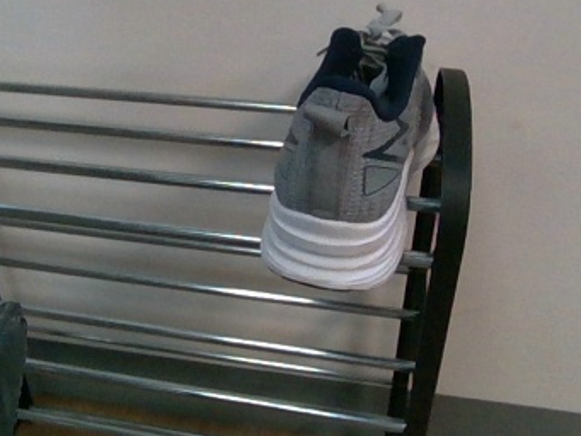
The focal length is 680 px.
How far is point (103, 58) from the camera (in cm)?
60.9
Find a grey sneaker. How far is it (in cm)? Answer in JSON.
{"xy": [363, 131], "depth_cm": 33.5}
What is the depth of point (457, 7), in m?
0.532
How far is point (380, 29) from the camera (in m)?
0.433
